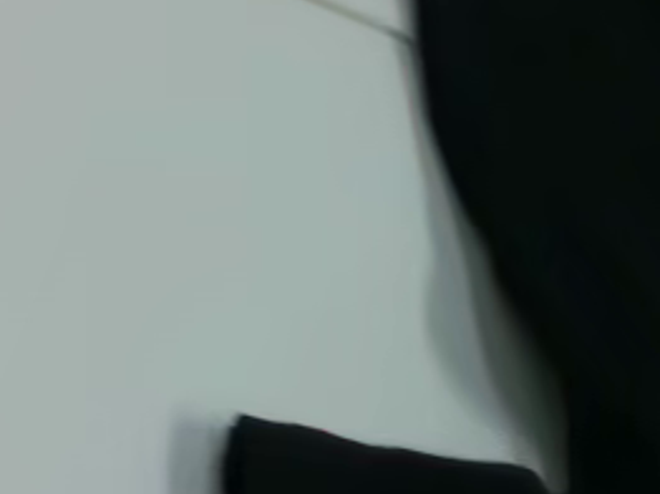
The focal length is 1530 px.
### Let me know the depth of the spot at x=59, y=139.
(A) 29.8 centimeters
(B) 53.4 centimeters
(A)

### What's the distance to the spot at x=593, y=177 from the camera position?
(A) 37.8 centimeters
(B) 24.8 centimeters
(A)

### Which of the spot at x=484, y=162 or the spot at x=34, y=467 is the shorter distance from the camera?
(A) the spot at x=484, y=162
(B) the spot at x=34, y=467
(B)

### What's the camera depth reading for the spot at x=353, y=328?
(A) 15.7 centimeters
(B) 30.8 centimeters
(B)

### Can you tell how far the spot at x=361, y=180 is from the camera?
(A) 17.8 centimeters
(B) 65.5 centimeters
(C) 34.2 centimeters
(C)

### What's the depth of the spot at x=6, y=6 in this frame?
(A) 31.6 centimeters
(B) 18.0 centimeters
(A)

